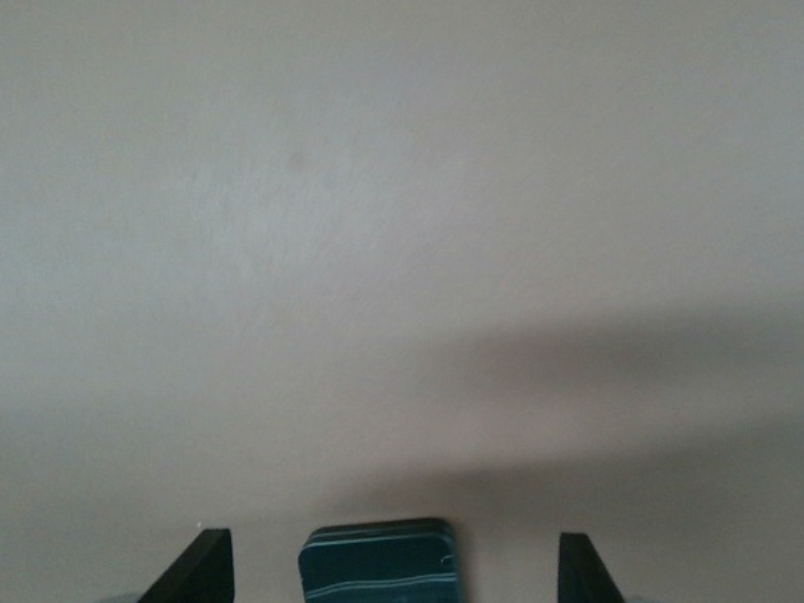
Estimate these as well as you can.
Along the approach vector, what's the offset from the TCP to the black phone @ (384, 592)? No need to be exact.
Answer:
8 cm
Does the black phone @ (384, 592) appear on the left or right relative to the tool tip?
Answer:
Left
